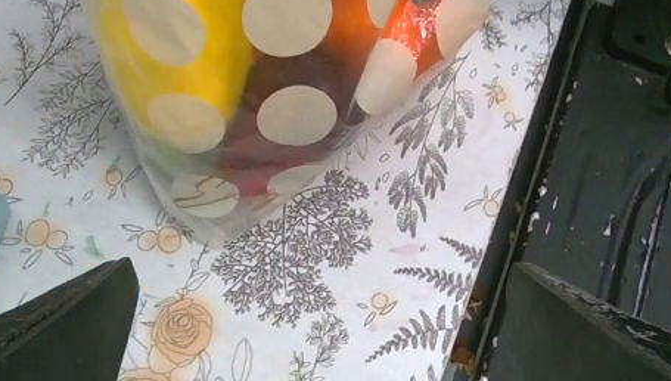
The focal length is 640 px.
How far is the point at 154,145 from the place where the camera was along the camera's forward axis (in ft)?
0.782

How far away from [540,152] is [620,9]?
0.326 ft

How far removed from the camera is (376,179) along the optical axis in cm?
31.4

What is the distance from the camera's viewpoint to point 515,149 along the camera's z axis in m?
0.325

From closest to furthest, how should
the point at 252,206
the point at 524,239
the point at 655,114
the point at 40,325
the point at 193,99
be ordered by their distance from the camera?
1. the point at 40,325
2. the point at 193,99
3. the point at 252,206
4. the point at 524,239
5. the point at 655,114

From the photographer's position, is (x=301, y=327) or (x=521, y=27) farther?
(x=521, y=27)

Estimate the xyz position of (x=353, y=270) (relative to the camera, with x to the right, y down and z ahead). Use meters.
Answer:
(0.008, 0.038, 0.297)

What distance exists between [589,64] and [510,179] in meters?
0.083

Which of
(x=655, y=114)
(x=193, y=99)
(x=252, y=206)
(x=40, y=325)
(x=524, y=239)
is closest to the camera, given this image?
(x=40, y=325)

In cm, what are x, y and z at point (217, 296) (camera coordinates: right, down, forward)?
(-5.4, 4.8, 28.8)

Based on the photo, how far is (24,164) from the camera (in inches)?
11.92

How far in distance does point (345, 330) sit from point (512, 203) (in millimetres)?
105

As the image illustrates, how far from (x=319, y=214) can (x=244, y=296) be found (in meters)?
0.052

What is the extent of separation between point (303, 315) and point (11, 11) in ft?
0.729

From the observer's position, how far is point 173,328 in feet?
0.922

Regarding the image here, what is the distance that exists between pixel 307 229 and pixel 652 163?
18.0cm

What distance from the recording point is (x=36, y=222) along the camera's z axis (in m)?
0.293

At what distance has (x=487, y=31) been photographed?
1.146 ft

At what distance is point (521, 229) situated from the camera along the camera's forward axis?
1.019 ft

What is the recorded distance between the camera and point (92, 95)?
318 mm

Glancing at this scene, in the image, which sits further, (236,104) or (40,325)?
(236,104)

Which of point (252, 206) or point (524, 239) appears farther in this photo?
point (524, 239)

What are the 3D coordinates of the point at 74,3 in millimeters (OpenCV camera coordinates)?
(-139, -99, 336)
